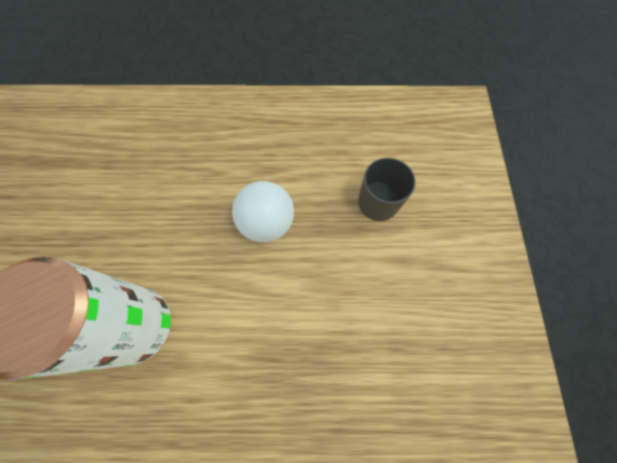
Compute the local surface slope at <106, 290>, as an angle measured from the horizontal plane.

90°.

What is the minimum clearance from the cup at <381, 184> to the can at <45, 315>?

8 inches.

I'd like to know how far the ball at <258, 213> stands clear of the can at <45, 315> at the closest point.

4 inches.

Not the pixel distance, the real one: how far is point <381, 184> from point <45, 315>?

11 inches.

